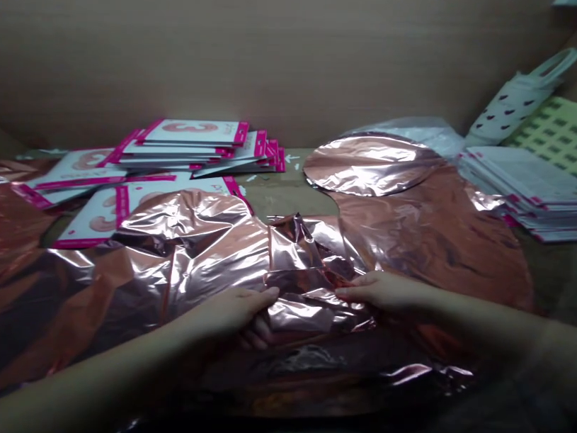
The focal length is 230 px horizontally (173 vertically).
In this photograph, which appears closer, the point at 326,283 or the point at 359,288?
the point at 359,288

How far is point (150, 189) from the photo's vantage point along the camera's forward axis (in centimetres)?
41.8

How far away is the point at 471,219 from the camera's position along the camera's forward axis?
15.58 inches

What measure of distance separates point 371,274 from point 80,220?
0.468 metres

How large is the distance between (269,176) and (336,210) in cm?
18.8

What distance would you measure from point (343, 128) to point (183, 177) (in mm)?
413

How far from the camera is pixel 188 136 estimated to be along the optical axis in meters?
0.462

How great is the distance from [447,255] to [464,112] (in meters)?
0.478

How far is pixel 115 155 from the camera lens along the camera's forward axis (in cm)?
45.6

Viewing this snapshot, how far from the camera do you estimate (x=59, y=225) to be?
403 mm

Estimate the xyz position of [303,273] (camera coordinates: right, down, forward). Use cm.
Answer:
(2.2, 10.3, 30.4)

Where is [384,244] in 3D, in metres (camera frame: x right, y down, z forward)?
(0.157, 0.062, 0.359)

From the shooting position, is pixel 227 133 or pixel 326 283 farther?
pixel 227 133

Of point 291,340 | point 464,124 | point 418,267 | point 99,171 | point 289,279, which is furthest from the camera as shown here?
point 464,124

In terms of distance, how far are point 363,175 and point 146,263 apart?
0.434 metres

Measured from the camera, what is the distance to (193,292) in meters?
0.301

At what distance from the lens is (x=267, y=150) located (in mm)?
500

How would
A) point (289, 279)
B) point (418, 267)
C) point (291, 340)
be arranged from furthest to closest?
1. point (418, 267)
2. point (289, 279)
3. point (291, 340)

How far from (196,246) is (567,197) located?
2.050ft

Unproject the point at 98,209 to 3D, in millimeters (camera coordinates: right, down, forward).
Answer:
(-324, -16, 415)

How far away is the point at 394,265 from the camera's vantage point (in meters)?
0.329

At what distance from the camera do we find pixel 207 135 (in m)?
0.468

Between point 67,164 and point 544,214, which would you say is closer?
point 544,214
